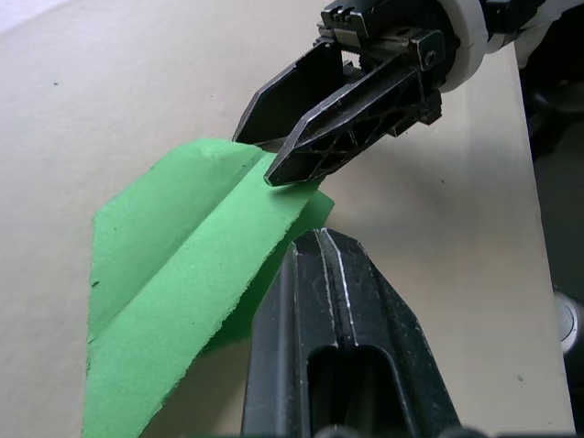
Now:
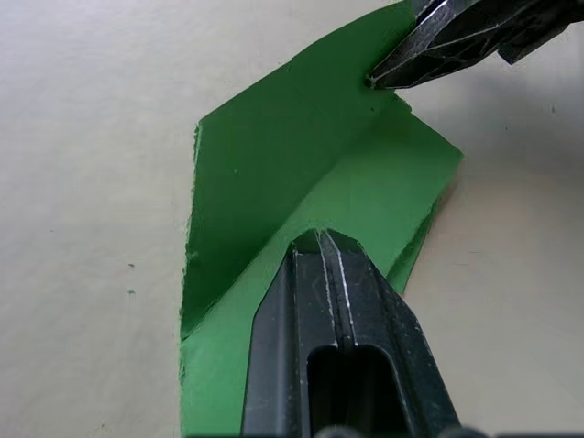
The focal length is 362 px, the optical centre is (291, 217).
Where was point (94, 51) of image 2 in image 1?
[57, 161]
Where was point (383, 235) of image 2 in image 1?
hidden
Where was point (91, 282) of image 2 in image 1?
[57, 367]
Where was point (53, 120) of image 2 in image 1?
[23, 227]
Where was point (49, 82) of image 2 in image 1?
[18, 193]
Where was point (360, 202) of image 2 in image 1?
hidden
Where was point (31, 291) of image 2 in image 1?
[5, 381]
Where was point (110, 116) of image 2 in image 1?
[71, 219]
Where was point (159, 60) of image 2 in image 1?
[113, 164]
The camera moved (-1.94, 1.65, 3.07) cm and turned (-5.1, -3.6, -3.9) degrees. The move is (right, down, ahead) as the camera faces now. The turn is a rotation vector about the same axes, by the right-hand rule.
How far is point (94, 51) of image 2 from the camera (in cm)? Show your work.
Match in image 1: (57, 161)
Lens distortion: small
Without the rotation = (57, 161) rotated by (5.1, 3.6, 3.9) degrees = (89, 115)
Disparity in y = 115 - 51 = 64 px
Pixels from centre = 115 - 217 = -102 px
Depth = (focal length * move down - pixels from centre * move ahead) / disparity = (362 * 1.65 - (-102) * 3.07) / 64 = (597.3 - (-313.14)) / 64 = 910.44 / 64 = 14.2 cm
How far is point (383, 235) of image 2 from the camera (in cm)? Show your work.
Match in image 1: hidden, so can't triangulate
Estimated depth: about 11.6 cm
